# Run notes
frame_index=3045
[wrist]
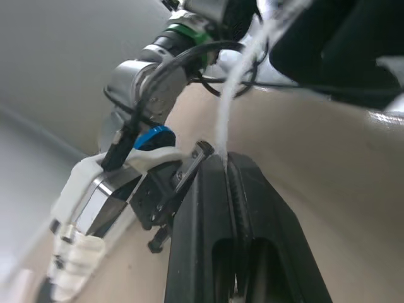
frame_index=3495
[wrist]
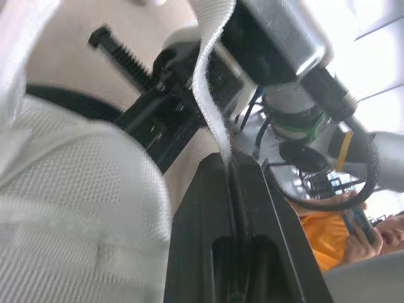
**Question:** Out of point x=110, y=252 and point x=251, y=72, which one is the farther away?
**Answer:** I'd go with point x=251, y=72.

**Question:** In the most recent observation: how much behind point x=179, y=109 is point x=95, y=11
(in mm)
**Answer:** 68 mm, approximately.

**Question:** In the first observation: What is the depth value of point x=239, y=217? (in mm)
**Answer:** Estimated at 64 mm.

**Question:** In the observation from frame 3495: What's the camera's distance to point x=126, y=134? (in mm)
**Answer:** About 109 mm from the camera.

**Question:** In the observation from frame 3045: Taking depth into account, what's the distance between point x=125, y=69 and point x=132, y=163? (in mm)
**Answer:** The distance is about 119 mm.

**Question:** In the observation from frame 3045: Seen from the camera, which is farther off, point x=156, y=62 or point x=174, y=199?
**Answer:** My answer is point x=156, y=62.

